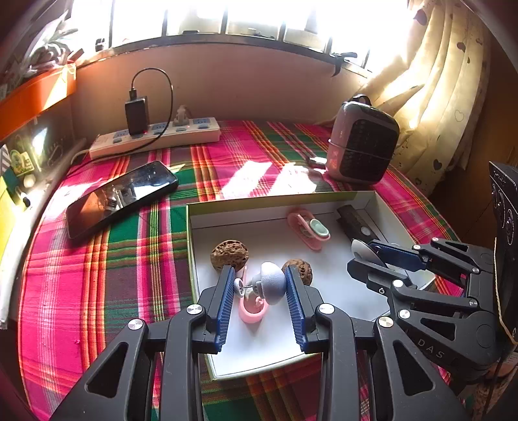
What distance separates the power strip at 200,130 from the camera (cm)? 31 centimeters
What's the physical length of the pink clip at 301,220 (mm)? 45 millimeters
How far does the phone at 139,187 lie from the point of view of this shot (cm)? 21 centimeters
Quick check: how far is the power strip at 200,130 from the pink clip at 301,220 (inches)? 10 inches
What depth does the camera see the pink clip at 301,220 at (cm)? 20 centimeters
